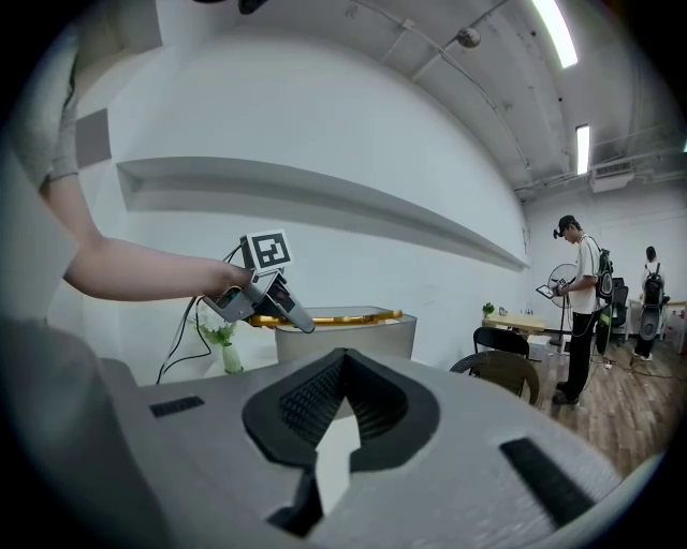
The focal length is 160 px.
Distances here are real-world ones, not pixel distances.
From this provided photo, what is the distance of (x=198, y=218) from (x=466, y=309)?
1862 mm

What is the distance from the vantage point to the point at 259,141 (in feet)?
1.49

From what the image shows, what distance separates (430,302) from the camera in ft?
3.23

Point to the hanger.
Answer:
(345, 321)

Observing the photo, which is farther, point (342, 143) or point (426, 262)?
point (426, 262)

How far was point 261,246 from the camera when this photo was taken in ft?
0.75

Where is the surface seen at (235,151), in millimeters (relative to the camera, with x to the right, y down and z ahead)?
(-377, -415, 423)

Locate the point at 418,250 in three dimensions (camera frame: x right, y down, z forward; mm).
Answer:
(457, -130, 952)

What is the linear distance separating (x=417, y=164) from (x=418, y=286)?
722 mm

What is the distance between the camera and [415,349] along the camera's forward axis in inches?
36.32

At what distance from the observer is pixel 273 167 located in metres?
0.50

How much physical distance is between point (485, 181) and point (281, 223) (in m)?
2.06

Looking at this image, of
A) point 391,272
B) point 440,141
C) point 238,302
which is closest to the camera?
point 238,302

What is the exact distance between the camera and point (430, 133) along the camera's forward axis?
0.91 m

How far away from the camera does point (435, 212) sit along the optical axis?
0.81 meters

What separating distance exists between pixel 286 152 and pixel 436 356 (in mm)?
1473

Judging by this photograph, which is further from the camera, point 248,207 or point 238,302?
point 248,207

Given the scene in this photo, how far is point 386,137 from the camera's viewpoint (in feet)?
2.31
